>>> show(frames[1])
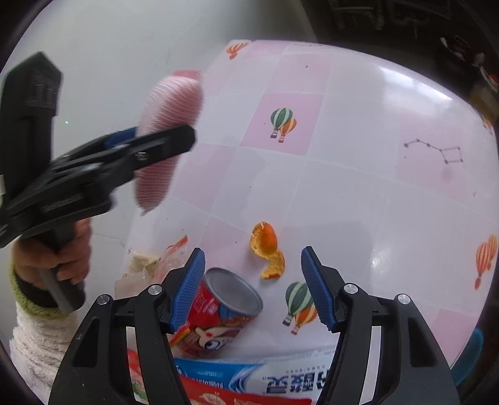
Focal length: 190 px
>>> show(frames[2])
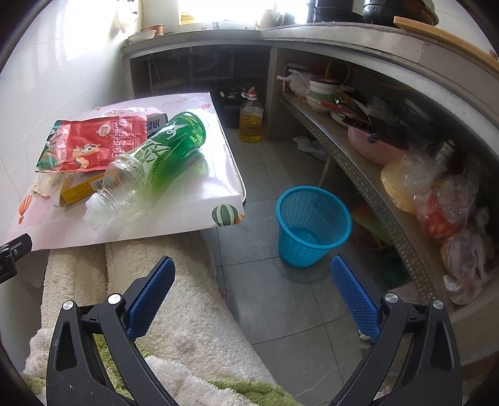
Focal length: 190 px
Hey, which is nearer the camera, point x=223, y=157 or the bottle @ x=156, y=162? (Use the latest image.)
bottle @ x=156, y=162
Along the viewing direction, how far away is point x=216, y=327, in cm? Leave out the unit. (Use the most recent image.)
17.6
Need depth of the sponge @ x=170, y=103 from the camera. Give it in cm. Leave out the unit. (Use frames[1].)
11.6
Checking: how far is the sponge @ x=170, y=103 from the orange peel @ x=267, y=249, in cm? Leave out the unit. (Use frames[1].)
15.9
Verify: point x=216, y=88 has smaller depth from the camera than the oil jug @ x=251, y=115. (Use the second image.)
no
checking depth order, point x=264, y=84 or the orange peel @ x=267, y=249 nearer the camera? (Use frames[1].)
orange peel @ x=267, y=249
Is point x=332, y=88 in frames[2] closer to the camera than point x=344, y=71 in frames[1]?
no
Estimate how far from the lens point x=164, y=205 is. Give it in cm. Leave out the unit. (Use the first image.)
30.0
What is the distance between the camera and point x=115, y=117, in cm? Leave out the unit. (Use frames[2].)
26.5
